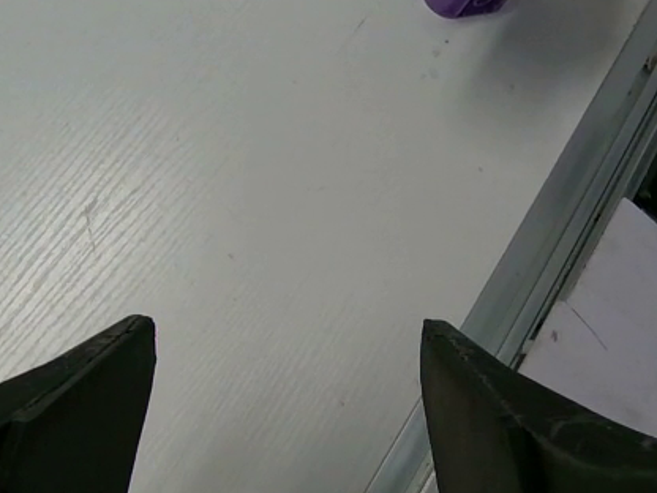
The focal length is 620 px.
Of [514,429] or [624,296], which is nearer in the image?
[514,429]

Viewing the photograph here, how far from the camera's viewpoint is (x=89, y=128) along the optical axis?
33.4 centimetres

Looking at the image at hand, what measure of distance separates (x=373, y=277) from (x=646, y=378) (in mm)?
190

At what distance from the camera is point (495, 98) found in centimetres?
41.1

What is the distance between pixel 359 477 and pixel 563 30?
0.330 metres

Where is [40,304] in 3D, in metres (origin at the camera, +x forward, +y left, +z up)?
(0.308, 0.146, -0.029)

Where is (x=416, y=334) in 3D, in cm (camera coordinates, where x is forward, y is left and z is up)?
(36.2, -5.1, -5.1)

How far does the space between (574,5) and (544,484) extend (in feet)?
1.478

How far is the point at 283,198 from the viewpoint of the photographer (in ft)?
1.170

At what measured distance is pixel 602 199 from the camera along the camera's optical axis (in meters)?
0.417

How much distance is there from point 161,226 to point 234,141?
0.065 metres

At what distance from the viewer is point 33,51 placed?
1.096 feet

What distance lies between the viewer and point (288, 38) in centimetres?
37.9

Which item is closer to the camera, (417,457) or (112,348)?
(112,348)

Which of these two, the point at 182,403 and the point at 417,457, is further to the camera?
the point at 417,457

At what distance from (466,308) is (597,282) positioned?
9.3 centimetres

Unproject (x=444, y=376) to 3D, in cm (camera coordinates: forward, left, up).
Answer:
(12.1, -2.3, -2.5)

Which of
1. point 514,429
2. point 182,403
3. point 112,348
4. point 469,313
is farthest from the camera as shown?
point 469,313

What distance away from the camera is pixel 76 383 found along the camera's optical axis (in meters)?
0.100

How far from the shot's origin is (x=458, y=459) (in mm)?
109

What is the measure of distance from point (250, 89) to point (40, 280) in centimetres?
15.9

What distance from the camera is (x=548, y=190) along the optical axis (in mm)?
409

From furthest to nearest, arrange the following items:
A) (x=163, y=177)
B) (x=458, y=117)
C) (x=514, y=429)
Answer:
(x=458, y=117), (x=163, y=177), (x=514, y=429)
